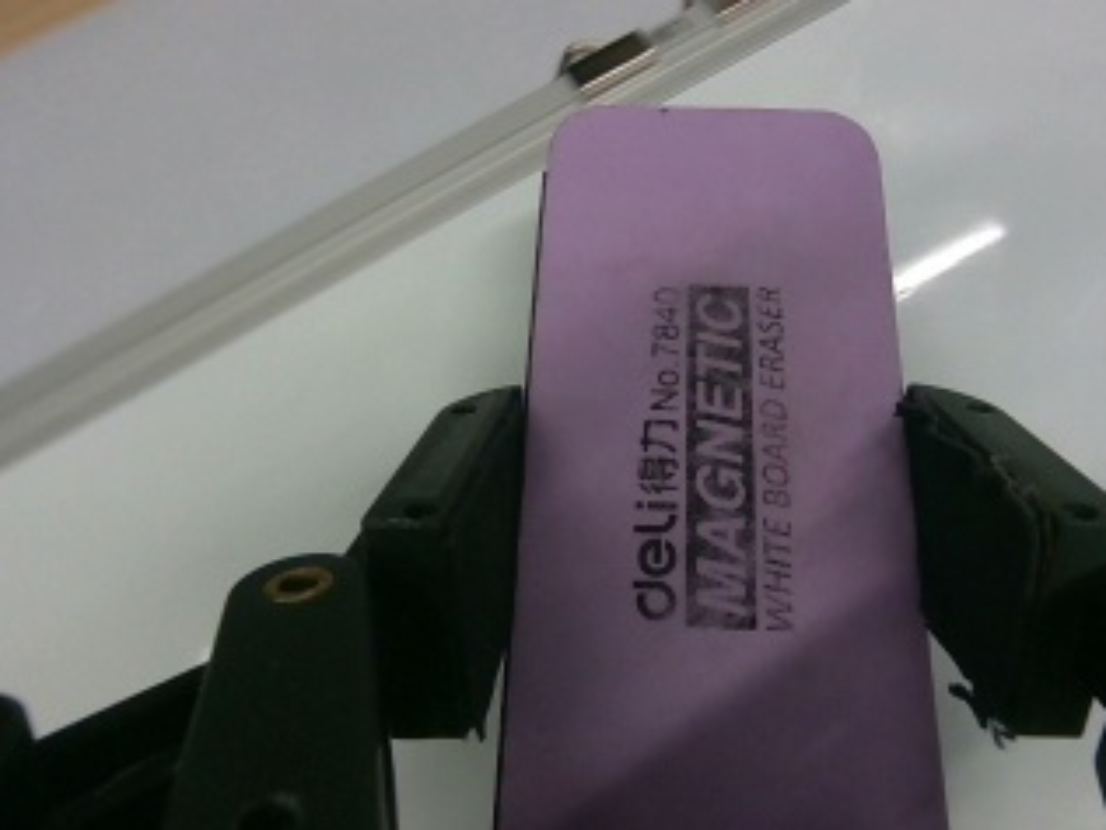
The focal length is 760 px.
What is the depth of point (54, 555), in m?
0.140
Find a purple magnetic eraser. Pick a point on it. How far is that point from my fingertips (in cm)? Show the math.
Where the fingertips would meet: at (705, 471), depth ~ 11.4 cm
Purple magnetic eraser: at (719, 705), depth ~ 7.9 cm
Ahead = object depth - fingertip depth = 7.9 - 11.4 = -3.5 cm
Right of the fingertips ~ -0.1 cm
Down from the fingertips ~ 2.2 cm
Total distance = sqrt(ahead**2 + right**2 + down**2) = sqrt((-3.5)**2 + (-0.1)**2 + 2.2**2) = 4.1 cm
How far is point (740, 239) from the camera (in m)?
0.098
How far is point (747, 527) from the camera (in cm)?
8.5
